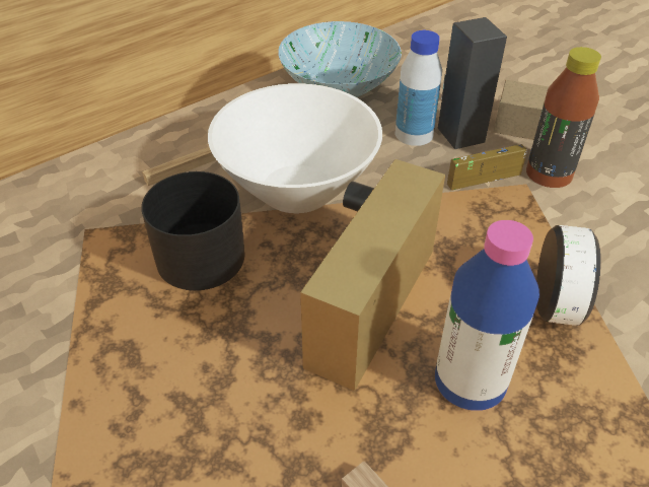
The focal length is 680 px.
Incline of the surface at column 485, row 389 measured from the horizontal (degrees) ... 90°
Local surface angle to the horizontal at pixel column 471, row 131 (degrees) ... 90°
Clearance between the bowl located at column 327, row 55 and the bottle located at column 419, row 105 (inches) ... 1.5 in
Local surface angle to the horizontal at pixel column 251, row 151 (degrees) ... 55°
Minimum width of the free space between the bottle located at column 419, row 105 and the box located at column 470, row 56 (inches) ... 0.3 in
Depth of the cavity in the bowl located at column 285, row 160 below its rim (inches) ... 2.9 in
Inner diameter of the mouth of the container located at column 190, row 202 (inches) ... 3.4 in
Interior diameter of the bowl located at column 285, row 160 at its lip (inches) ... 6.6 in
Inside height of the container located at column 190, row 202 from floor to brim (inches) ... 2.6 in
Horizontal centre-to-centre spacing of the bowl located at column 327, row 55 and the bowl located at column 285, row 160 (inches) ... 8.4 in
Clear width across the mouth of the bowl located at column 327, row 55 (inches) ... 6.0 in
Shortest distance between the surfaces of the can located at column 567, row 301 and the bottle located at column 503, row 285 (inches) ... 1.9 in
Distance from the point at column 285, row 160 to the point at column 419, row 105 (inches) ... 6.3 in
